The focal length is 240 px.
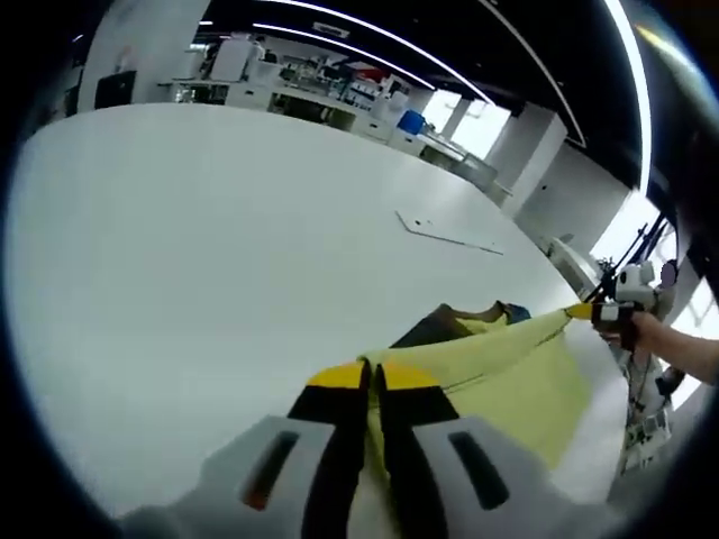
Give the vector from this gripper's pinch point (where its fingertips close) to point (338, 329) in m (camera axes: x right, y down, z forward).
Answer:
(-0.021, -0.001, 0.045)

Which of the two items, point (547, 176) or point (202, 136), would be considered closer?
point (202, 136)

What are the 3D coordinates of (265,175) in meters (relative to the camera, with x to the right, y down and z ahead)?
(-0.146, -0.122, 0.292)

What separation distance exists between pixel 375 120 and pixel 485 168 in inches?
55.22

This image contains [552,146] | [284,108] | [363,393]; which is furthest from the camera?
[552,146]

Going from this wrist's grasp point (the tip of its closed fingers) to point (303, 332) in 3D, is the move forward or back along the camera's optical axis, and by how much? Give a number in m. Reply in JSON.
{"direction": "forward", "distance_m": 0.031}

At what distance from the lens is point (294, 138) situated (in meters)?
0.475

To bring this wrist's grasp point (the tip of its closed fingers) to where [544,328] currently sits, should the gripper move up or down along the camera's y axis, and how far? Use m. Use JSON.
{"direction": "down", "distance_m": 0.039}

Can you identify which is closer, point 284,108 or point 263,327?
point 263,327

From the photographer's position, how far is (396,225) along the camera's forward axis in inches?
13.19

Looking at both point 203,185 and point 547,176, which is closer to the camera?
point 203,185

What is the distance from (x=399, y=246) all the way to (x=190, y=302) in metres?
0.237

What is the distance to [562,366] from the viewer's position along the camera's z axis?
222 millimetres

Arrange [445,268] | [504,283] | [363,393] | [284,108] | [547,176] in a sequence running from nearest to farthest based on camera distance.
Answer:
[363,393]
[445,268]
[504,283]
[284,108]
[547,176]

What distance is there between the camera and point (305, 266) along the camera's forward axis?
0.664 ft

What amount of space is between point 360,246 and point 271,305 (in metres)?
0.127

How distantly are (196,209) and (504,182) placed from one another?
4753mm

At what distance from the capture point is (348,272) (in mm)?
221

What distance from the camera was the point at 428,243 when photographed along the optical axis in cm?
33.9

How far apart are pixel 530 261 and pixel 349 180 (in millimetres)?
536

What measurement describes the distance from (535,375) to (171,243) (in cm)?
37.7

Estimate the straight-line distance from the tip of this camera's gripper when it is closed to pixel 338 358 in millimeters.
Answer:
36

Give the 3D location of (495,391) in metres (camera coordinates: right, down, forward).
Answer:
(0.106, 0.109, 0.159)

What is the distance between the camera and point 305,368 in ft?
0.444

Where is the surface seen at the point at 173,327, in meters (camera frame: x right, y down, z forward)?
(-0.126, 0.041, 0.109)

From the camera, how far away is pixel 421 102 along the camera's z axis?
5929mm

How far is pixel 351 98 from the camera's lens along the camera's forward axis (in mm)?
4928
